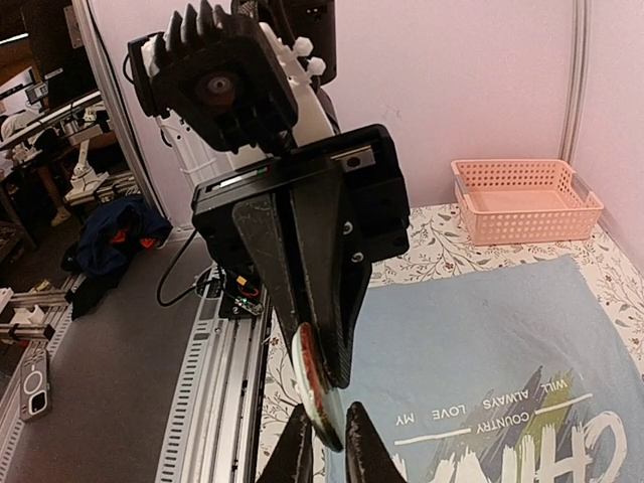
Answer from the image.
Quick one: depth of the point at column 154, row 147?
0.678 m
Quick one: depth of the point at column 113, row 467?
0.354 m
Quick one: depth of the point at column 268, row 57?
0.091 m
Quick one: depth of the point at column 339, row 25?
0.546 m
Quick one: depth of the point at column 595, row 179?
0.603 m
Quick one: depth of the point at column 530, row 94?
0.620 m
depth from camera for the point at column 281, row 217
0.138 m
